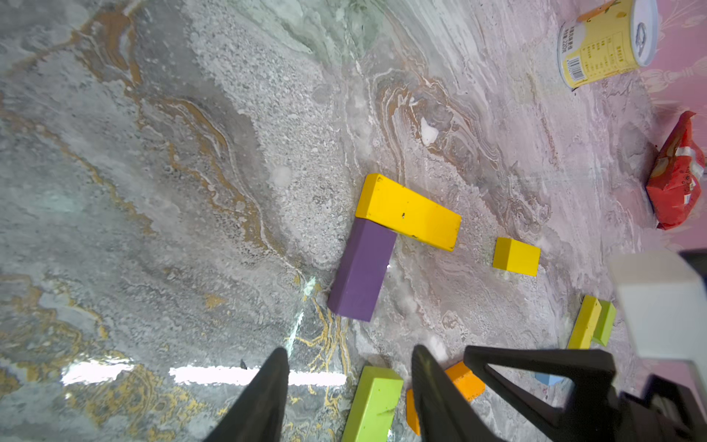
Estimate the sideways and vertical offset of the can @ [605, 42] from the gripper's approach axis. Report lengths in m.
0.269 m to the right and 0.125 m up
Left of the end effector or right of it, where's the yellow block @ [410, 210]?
right
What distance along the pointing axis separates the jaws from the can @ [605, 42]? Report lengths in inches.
around 9.8 in
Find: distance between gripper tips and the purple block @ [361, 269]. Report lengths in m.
around 0.070 m
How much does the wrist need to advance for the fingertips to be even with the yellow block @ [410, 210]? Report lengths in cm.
around 9.9 cm
